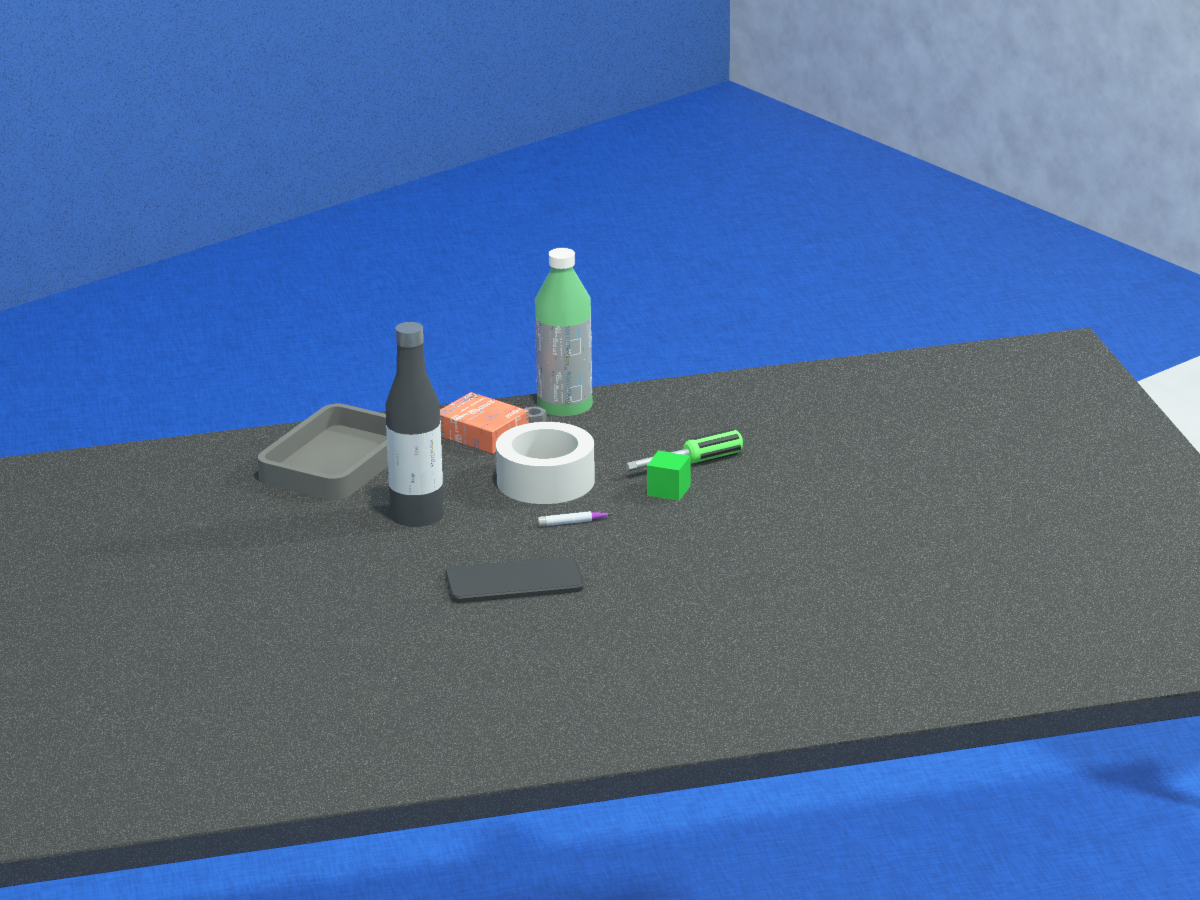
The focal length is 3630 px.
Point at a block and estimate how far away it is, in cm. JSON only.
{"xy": [668, 475], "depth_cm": 407.9}
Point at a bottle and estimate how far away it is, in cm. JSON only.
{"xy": [413, 436], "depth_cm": 399.0}
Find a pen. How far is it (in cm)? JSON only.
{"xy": [570, 518], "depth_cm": 403.7}
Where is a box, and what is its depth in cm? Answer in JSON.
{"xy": [479, 421], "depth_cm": 420.9}
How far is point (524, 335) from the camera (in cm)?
650.8
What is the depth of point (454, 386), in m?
6.325
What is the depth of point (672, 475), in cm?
407.7
